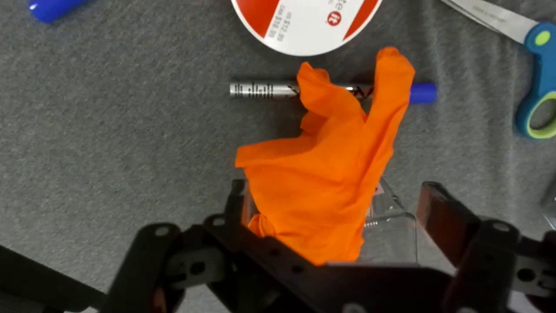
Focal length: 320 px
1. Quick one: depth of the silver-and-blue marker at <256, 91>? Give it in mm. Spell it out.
two hundred forty-eight millimetres
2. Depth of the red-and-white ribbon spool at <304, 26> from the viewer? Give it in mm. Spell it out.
two hundred one millimetres
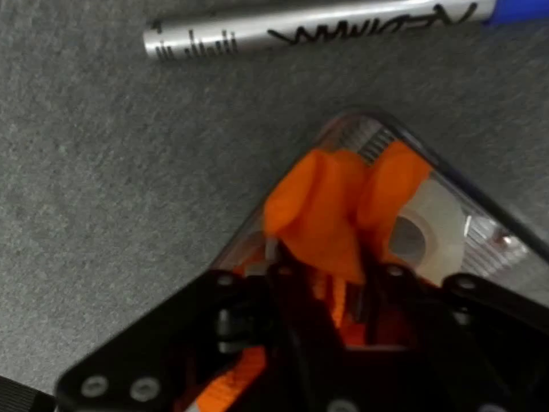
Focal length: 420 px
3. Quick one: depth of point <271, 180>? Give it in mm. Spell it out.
two hundred one millimetres
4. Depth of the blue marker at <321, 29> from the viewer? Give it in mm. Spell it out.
one hundred fifty-two millimetres
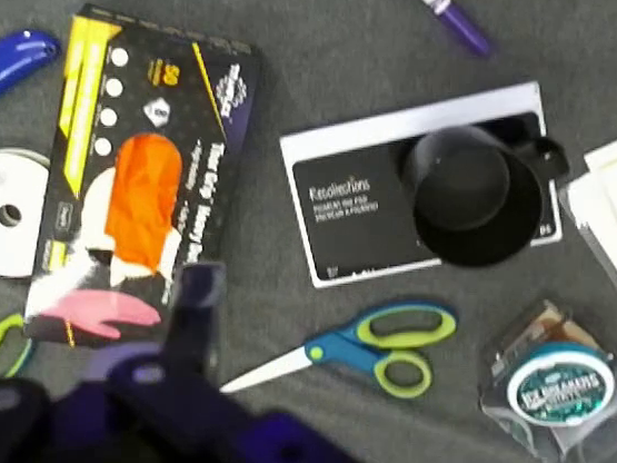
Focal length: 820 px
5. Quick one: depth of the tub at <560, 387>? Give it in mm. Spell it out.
six hundred eighteen millimetres
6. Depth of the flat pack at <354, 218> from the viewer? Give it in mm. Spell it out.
six hundred thirty-seven millimetres
